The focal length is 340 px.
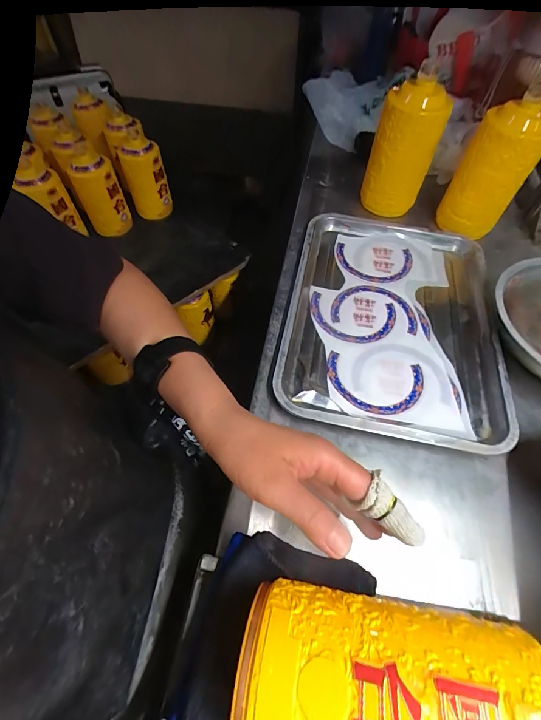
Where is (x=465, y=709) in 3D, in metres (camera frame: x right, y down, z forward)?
(0.087, 0.157, 0.154)

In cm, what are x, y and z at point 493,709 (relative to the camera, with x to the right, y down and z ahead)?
(9.9, 15.6, 15.3)

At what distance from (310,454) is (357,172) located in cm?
65.7

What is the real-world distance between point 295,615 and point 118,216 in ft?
2.724

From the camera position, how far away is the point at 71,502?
0.168 m

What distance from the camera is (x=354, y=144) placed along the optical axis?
69.8 centimetres

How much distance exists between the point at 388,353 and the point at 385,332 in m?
0.033

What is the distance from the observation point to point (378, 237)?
54.6cm

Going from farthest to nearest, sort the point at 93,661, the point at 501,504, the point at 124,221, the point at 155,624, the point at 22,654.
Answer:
the point at 124,221, the point at 501,504, the point at 155,624, the point at 93,661, the point at 22,654

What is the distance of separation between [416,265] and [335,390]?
277mm

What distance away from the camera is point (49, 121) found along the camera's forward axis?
29.31 inches

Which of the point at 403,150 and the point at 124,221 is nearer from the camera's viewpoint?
the point at 403,150

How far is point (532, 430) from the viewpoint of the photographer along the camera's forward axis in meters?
0.386

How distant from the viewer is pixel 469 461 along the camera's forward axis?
36.3 cm

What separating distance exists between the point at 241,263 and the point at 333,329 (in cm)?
40.8

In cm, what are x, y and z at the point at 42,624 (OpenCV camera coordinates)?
(-13.0, 15.1, 19.6)

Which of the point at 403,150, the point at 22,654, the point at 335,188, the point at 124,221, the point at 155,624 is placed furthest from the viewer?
the point at 124,221

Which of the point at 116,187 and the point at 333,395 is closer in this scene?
the point at 333,395

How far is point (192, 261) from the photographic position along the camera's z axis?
83.8 cm

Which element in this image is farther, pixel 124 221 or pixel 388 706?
pixel 124 221

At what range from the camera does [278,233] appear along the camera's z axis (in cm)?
161.9

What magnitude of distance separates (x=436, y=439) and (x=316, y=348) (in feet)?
0.551

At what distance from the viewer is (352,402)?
389mm
